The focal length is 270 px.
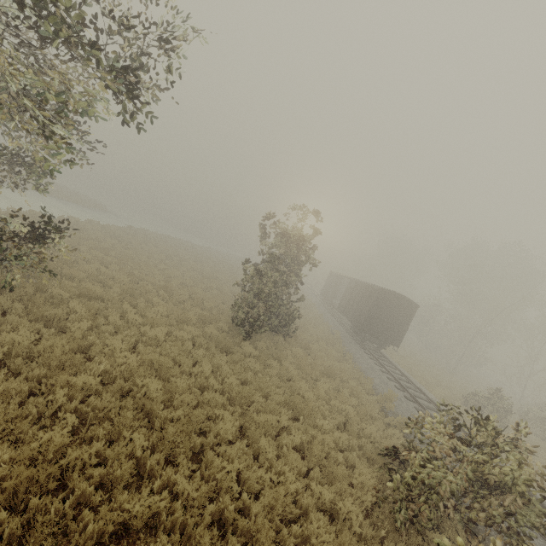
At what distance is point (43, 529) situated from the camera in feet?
11.3

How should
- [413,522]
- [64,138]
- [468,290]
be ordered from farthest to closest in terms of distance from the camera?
[468,290] → [413,522] → [64,138]

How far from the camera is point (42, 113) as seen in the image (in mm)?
4301

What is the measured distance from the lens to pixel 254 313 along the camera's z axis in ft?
42.5

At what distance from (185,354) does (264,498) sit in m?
5.33

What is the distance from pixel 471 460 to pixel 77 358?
31.5 feet

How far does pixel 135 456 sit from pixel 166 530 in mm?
1365

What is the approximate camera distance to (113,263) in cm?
1558

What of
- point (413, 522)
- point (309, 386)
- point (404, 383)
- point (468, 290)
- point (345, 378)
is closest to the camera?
point (413, 522)

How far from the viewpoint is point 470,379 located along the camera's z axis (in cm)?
3222

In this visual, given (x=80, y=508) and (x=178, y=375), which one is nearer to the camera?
(x=80, y=508)

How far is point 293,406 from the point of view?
9.16 meters

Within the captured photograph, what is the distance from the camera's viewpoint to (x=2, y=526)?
356 cm

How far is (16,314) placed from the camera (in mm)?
7672

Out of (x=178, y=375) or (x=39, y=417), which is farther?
(x=178, y=375)

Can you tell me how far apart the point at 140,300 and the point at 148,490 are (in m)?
9.08

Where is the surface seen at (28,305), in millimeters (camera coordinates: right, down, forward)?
(-7701, 1035, 8602)

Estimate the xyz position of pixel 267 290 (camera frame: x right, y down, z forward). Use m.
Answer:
(-0.25, 0.79, 12.34)

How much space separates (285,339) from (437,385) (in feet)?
47.9

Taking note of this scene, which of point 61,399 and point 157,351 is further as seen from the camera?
point 157,351

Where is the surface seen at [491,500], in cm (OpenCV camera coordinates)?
(436, 453, 544)
